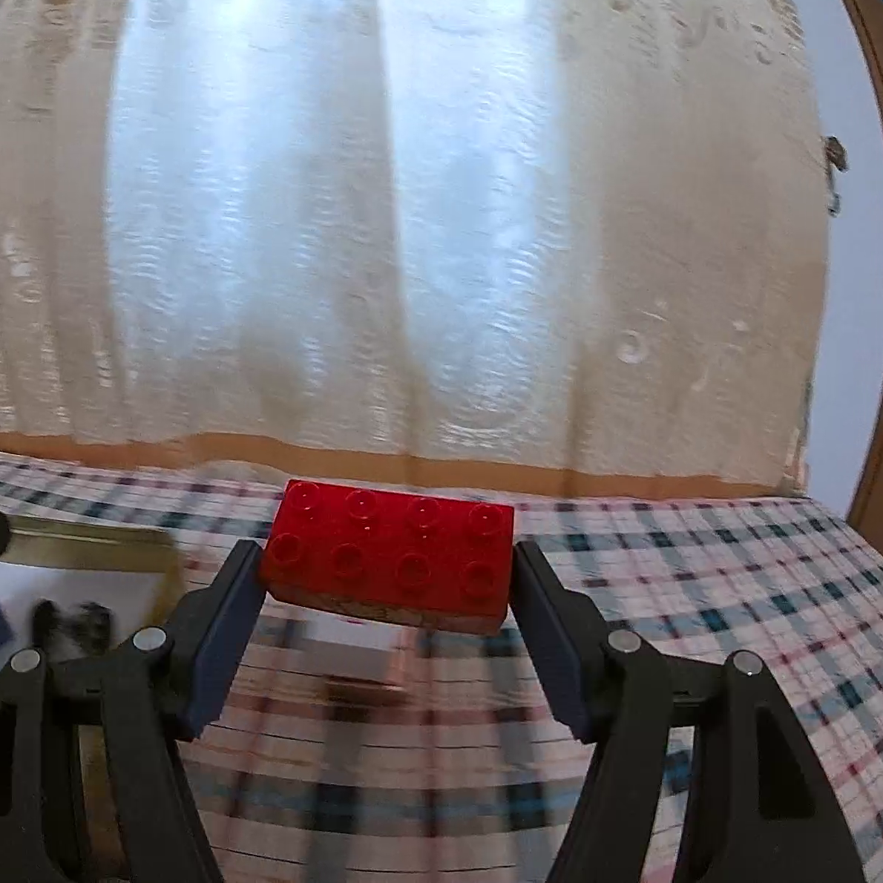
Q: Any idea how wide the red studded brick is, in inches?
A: Just about 1.3 inches.
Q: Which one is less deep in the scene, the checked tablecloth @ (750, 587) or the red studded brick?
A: The red studded brick is closest.
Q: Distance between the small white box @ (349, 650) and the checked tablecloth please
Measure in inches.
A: 12.9 inches
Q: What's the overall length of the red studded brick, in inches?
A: Best guess, 2.4 inches.
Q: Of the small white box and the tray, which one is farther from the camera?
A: I think the tray.
